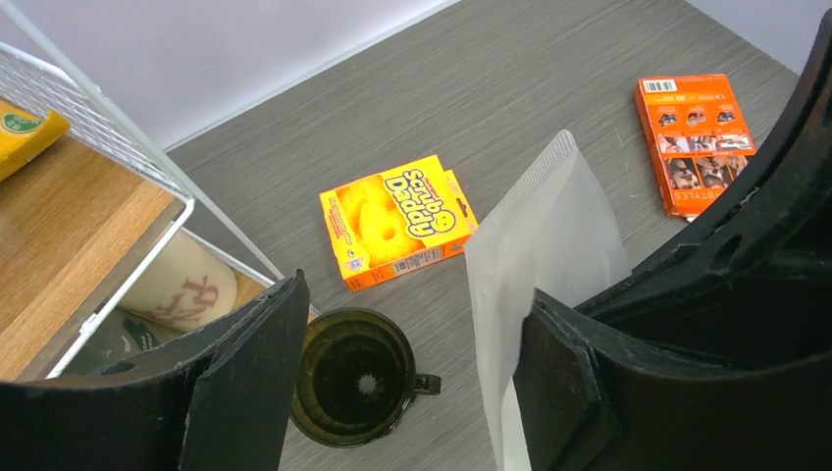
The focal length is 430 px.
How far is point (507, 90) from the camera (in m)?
0.543
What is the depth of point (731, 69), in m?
0.529
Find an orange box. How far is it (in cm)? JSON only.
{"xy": [698, 134], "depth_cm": 46.3}
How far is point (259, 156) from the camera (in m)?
0.532
